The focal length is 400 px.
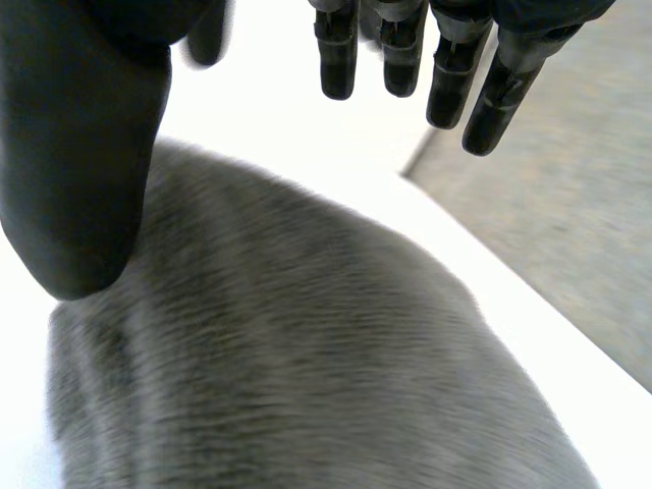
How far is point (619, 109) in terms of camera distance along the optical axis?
59.4cm

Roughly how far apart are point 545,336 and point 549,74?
0.46m

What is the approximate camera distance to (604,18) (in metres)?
0.64

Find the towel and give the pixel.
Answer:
[307, 357]

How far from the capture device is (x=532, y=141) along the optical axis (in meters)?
0.70

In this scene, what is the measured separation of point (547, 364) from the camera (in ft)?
1.50

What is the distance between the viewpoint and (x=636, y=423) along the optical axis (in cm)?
43.0

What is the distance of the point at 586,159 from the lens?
62.0 cm

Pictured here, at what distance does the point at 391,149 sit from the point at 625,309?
20.04 inches

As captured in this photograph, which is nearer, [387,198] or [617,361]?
[617,361]

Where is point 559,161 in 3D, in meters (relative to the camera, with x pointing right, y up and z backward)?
(0.389, 0.131, -0.652)

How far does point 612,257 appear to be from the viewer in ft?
1.86

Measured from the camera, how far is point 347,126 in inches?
31.48

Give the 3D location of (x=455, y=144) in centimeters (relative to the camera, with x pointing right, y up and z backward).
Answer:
(27.7, 20.2, -83.2)

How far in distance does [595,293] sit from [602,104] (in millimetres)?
294

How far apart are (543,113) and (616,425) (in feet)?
1.65
